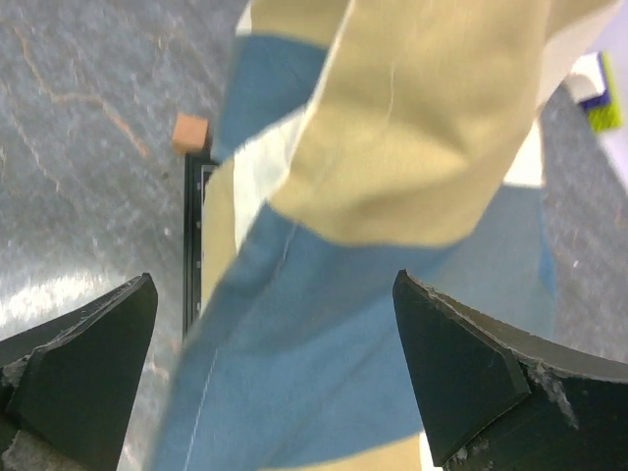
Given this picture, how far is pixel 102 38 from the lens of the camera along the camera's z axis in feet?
1.389

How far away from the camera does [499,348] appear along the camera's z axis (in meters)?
0.086

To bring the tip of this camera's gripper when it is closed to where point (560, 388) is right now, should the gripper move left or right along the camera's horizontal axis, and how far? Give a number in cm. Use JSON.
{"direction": "right", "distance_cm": 5.1}

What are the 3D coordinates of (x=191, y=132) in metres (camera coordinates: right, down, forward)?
(-0.116, -0.097, 0.392)

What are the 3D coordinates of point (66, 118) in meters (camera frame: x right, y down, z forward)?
(-0.241, -0.114, 0.393)

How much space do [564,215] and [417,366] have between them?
18.75 inches

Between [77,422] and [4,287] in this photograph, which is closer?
[77,422]

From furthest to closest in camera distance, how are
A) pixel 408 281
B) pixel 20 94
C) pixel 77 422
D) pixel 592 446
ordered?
pixel 20 94 → pixel 408 281 → pixel 77 422 → pixel 592 446

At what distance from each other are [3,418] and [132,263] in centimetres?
33.4

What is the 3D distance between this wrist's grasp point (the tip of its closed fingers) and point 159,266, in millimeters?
267

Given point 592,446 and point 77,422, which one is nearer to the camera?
point 592,446

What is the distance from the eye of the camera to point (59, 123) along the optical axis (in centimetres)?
39.0

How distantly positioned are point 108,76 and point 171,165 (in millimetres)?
116

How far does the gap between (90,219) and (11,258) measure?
0.242ft

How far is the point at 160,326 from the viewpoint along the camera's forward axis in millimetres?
369

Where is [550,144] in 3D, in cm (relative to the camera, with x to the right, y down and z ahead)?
(29.0, -11.2, 54.5)

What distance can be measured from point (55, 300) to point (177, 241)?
116 mm

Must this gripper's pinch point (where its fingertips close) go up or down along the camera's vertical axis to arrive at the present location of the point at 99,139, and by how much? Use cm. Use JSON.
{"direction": "up", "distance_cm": 11.1}

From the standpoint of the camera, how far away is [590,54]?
1.873ft

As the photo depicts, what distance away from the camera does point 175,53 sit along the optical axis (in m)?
0.441

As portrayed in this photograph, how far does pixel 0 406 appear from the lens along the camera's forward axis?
0.063 m

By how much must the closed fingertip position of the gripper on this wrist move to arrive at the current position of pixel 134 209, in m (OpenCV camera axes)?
(-0.156, -0.042, 0.240)

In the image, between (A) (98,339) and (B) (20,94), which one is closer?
(A) (98,339)

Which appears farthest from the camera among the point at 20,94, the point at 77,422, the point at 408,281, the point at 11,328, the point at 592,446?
the point at 20,94

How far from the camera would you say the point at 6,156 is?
368 millimetres

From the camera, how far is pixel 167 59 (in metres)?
0.437

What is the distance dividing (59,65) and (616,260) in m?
0.653
